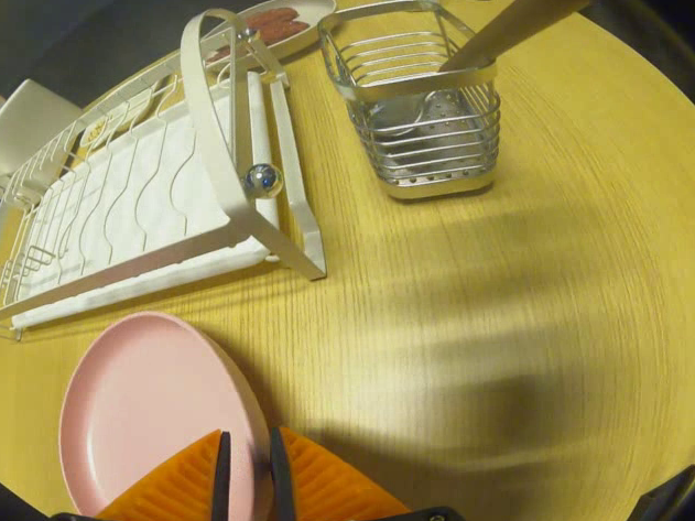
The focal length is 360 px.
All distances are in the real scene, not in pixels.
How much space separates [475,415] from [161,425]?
0.180 meters

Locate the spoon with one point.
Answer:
(517, 20)

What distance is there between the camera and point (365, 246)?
212mm

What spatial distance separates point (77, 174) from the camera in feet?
1.223

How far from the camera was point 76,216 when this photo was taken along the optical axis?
336 mm

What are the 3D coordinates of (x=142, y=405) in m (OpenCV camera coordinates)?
(-0.128, 0.109, 0.188)

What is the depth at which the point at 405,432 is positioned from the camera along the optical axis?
0.506 ft

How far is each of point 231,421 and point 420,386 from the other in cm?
9.7

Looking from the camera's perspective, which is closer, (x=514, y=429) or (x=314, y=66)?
(x=514, y=429)

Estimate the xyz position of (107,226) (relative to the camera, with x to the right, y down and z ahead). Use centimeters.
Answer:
(-23.6, -4.5, 30.3)

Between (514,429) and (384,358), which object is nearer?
(514,429)

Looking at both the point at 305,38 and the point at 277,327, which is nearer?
the point at 277,327

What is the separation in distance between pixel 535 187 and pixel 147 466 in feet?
1.024

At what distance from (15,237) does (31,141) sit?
18.9cm

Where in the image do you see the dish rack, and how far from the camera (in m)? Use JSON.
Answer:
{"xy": [150, 201], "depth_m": 0.293}

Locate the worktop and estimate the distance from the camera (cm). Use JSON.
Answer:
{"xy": [524, 322], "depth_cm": 16.4}

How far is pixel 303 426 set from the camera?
0.554ft

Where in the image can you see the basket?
[430,119]

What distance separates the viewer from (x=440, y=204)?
0.210 m

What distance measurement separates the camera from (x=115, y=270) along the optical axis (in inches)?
6.28

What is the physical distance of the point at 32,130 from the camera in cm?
36.1
